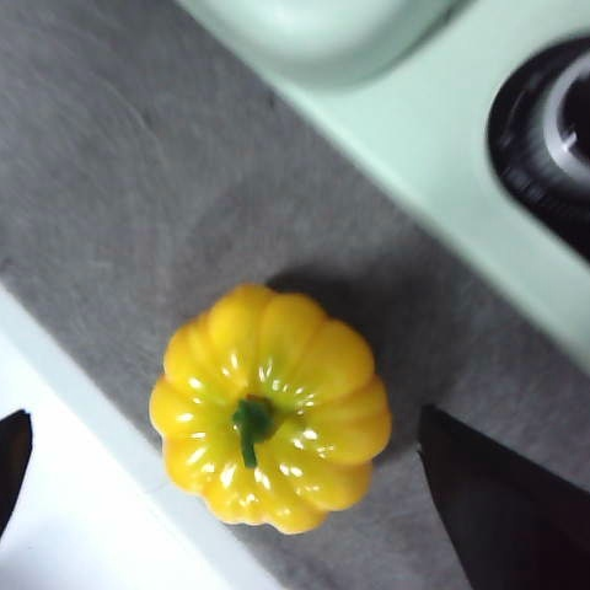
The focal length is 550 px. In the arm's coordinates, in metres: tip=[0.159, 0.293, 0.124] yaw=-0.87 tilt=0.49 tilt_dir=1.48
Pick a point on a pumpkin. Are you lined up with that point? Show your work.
Pumpkin: at (271, 407)
Where the gripper would land: (288, 382)
Gap right in the picture ~ -0.006 m
Gap up in the picture ~ -0.008 m
Picture right, in the arm's axes = (cos(yaw), sin(yaw)) = (cos(-0.87), sin(-0.87)) = (0.645, -0.764)
Picture up, in the arm's axes = (-sin(yaw), cos(yaw)) = (0.764, 0.645)
Move = gap right * picture right + gap up * picture up = -0.006 * (0.645, -0.764) + (-0.008) * (0.764, 0.645) = (-0.010, -0.001) m
Target = tip + move = (0.159, 0.293) + (-0.010, -0.001) = (0.149, 0.292) m
Length of the move = sqrt((-0.010)**2 + (-0.001)**2) = 0.010 m
Lined up (within 0.02 m)? 0.010 < 0.02, so yes
